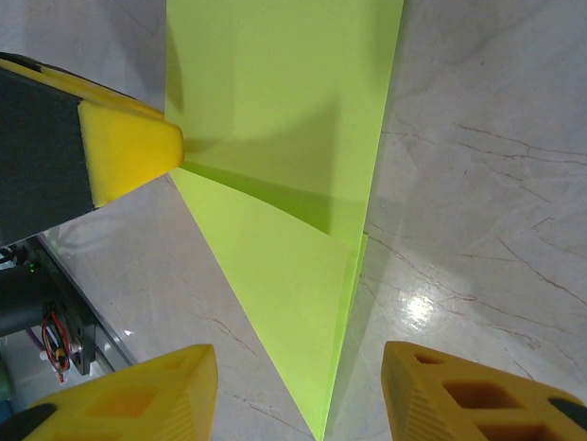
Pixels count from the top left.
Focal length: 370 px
> Give the depth of the spot at 263,148 relative to the camera. Report lengths in centimeters.
14.0 cm
> What's the as-the-crow-flies distance from the spot at 454,198 to the spot at 112,276 (centimeters)?
25.3 cm
> If I'm looking through this camera, how far away is the spot at 553,230 (centimeters)?
8.9 cm
> Depth estimate for the spot at 47,54, please. Report lengths in centimeters.
28.5 cm
> Tell me if the spot at 454,198 is nearer to the camera than 5 cm. (yes/no)
No
> Work out how far the spot at 571,302 is from the camera's viewpoint. Report lengths in centimeters.
8.9 cm
> For the spot at 327,149 and the spot at 112,276, whose distance to the camera is larger?
The spot at 112,276
